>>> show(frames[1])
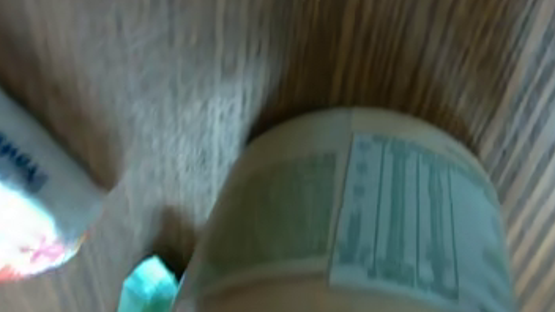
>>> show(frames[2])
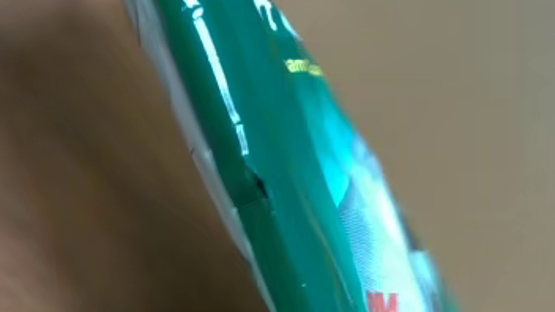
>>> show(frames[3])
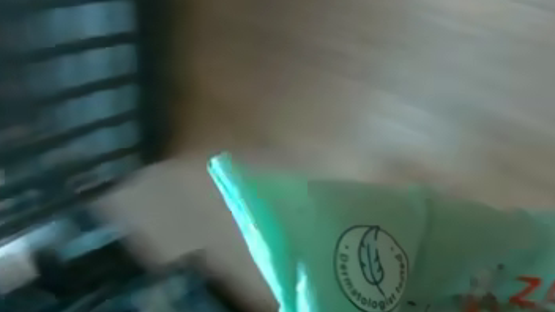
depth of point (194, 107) 47.3 centimetres
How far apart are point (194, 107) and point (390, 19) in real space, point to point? 24.0 centimetres
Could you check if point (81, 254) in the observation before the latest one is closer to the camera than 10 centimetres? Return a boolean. false
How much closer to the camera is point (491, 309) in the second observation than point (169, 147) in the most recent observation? 21.9 centimetres
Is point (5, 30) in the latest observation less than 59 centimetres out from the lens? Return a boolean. true
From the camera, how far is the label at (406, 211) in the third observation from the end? 8.0 centimetres
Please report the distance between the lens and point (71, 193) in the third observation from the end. 13.0 centimetres
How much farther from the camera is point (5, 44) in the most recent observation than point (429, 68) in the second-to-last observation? 12.5 centimetres
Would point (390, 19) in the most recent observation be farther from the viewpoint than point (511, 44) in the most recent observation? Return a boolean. true
